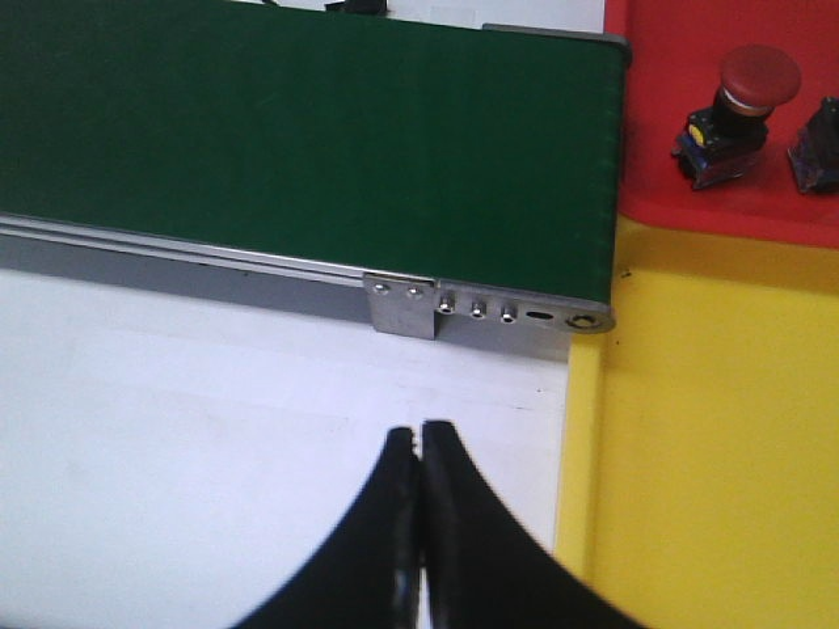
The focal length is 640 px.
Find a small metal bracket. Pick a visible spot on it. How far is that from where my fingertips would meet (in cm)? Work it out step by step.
Where the fingertips would meet: at (431, 476), depth ≈ 11.7 cm
Small metal bracket: at (403, 302), depth ≈ 30.5 cm
Ahead = object depth - fingertip depth = 30.5 - 11.7 = 18.8 cm
Right of the fingertips ≈ -0.9 cm
Down from the fingertips ≈ -3.1 cm
Total distance = √(ahead² + right² + down²) = √(18.8² + (-0.9)² + (-3.1)²) = 19.1 cm
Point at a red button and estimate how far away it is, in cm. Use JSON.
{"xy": [762, 75], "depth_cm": 31.2}
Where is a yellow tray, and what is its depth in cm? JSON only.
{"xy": [700, 501], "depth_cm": 30.8}
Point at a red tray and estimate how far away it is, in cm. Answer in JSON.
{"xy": [679, 38], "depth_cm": 42.4}
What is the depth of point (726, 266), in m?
0.345
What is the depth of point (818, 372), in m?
0.331
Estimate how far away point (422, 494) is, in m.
0.089
